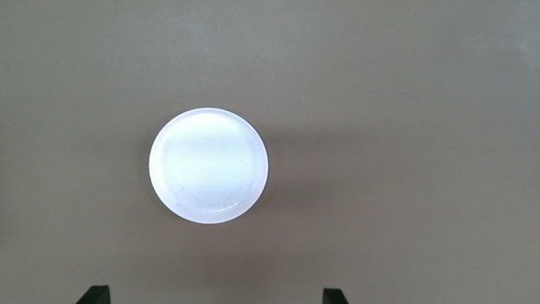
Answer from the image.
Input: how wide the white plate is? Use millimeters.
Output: Approximately 183 millimetres.
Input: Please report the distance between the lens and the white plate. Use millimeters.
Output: Approximately 573 millimetres.
